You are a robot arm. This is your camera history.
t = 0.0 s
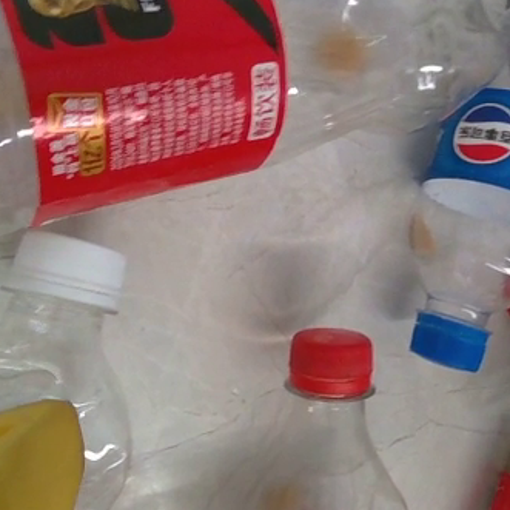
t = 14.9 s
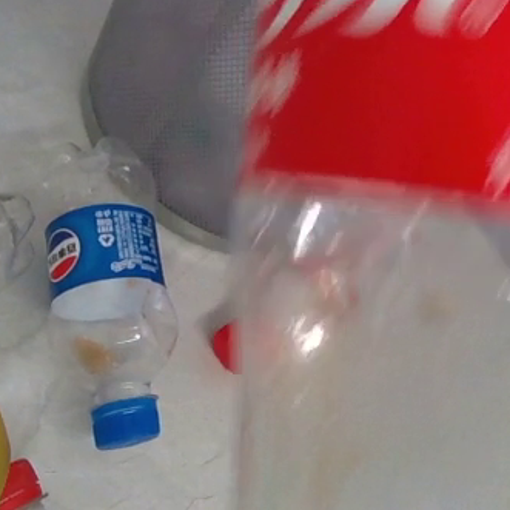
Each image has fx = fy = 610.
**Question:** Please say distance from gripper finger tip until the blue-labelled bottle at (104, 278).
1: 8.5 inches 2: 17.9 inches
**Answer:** 1: 8.5 inches

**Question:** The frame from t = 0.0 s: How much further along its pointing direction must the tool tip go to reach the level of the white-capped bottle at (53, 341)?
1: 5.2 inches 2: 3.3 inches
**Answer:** 2: 3.3 inches

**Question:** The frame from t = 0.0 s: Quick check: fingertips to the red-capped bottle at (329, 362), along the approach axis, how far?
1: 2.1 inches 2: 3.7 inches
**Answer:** 2: 3.7 inches

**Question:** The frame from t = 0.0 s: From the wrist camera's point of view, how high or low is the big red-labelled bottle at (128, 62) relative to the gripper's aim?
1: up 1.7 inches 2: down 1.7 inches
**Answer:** 1: up 1.7 inches

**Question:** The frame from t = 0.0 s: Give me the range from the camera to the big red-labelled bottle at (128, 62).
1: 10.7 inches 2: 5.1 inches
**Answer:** 2: 5.1 inches

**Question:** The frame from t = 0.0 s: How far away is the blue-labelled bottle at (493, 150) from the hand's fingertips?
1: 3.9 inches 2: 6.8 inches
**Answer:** 2: 6.8 inches

